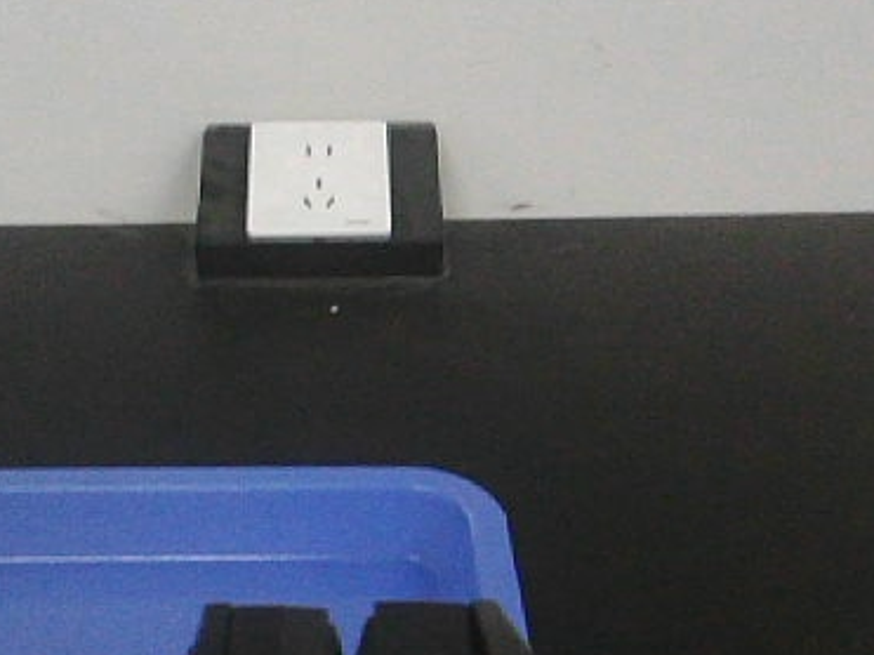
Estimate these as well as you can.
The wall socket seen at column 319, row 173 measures 85 mm across.
